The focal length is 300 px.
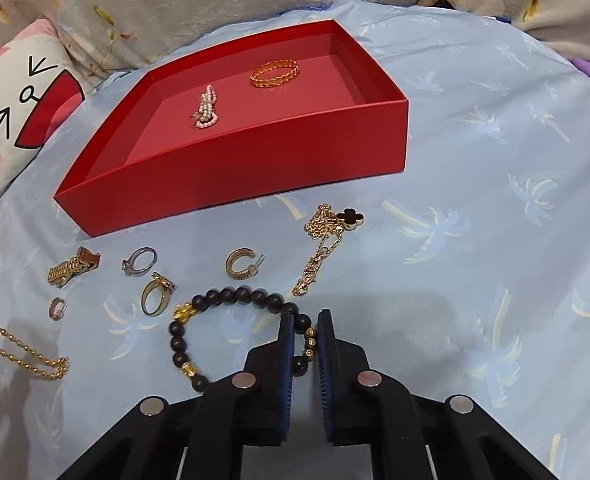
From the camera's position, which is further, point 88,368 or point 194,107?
point 194,107

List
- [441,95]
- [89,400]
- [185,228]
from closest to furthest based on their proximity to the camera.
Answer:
[89,400], [185,228], [441,95]

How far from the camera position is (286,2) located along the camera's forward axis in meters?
0.403

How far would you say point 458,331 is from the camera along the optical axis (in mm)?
109

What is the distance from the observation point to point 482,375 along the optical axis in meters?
0.094

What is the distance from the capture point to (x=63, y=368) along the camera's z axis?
5.22 inches

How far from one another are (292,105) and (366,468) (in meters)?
0.262

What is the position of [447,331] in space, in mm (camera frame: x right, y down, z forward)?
(64, 38, 110)

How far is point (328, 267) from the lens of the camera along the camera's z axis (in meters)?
0.143

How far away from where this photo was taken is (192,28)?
445 millimetres

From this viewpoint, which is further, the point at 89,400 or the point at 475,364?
the point at 89,400

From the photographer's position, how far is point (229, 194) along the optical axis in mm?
180

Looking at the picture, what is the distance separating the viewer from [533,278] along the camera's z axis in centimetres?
11.2

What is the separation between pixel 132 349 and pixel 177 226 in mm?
83

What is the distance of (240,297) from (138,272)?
0.074 metres

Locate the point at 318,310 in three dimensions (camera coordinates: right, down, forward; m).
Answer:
(0.010, 0.031, 0.131)

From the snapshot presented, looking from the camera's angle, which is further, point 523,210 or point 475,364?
point 523,210

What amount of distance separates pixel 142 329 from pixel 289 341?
91 millimetres

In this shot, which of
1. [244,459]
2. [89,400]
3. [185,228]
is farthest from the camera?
[185,228]

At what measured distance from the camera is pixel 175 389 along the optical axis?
118 mm

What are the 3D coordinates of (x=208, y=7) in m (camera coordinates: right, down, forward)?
(-0.164, -0.425, 0.408)

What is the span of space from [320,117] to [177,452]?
149 mm

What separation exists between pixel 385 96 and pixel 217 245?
0.137 meters
